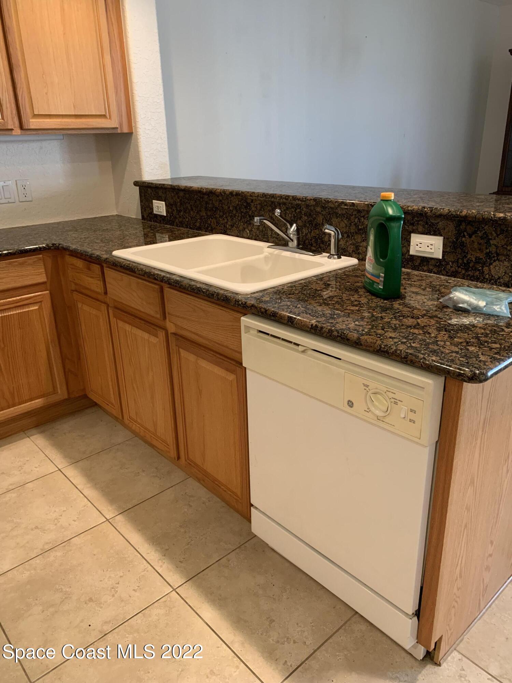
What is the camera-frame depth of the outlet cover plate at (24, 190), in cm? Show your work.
Edge pixels: (22, 179), (25, 202)
Physical span across the view ≈ 12.4 cm
Span in pixels = √((25 − 22)² + (202 − 179)²) = 23 px
Focal length ≈ 510 px
Distance from the camera = focal length × physical span / span in pixels = 510 × 12.4 / 23 = 275.0 cm
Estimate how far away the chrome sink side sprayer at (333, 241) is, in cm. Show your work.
Edge pixels: (328, 224), (335, 259)
Physical span across the view ≈ 12.7 cm
Span in pixels = √((335 − 328)² + (259 − 224)²) = 36 px
Distance from the camera = focal length × physical span / span in pixels = 510 × 12.7 / 36 = 179.9 cm
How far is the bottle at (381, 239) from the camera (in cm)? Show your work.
Edge pixels: (386, 192), (382, 298)
Physical span across the view ≈ 30.3 cm
Span in pixels = √((386 − 382)² + (298 − 192)²) = 106 px
Distance from the camera = focal length × physical span / span in pixels = 510 × 30.3 / 106 = 145.8 cm
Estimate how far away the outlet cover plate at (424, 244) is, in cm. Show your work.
Edge pixels: (410, 244), (442, 248)
Physical span across the view ≈ 10.8 cm
Span in pixels = √((442 − 410)² + (248 − 244)²) = 32 px
Distance from the camera = focal length × physical span / span in pixels = 510 × 10.8 / 32 = 172.1 cm
